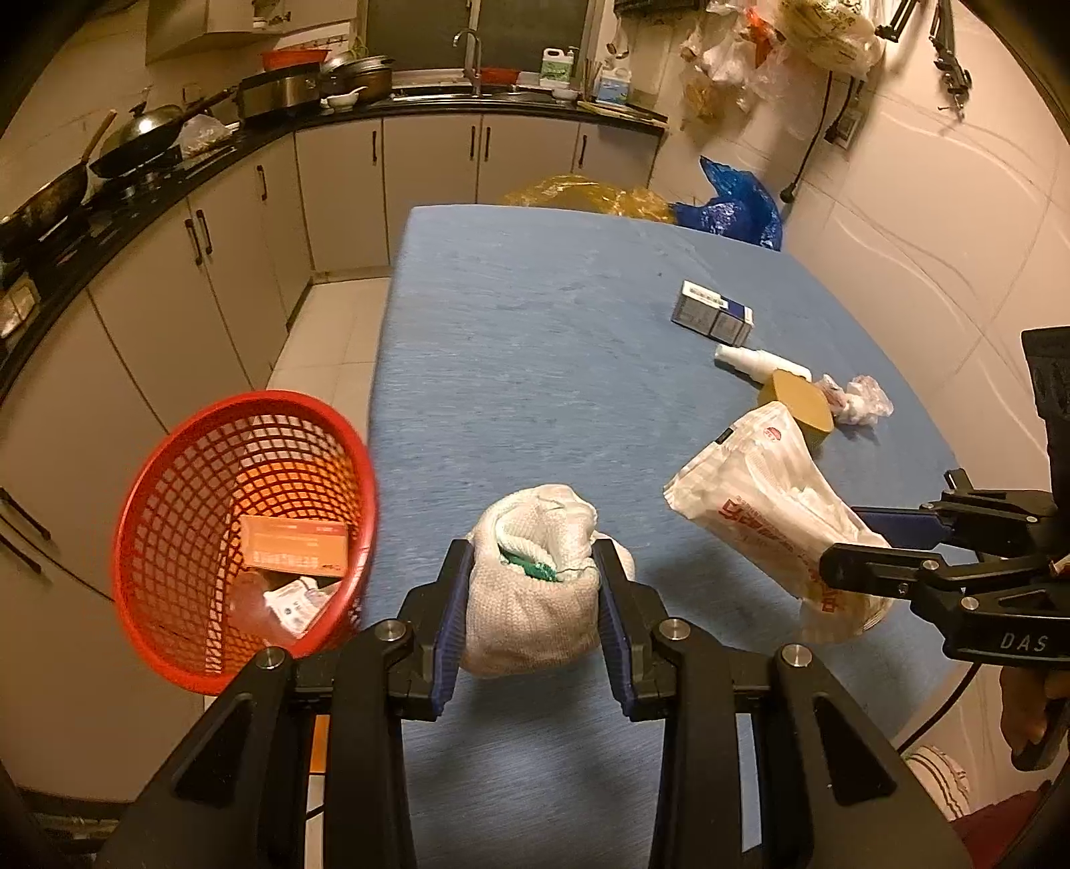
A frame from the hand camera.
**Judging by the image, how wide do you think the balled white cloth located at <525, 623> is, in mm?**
I'd estimate 34mm.

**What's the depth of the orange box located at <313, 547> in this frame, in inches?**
The orange box located at <313, 547> sits about 11.6in away.

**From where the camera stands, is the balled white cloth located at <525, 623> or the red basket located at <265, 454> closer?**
Should be the balled white cloth.

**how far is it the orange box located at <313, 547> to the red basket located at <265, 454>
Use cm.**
It comes to 8.6cm.

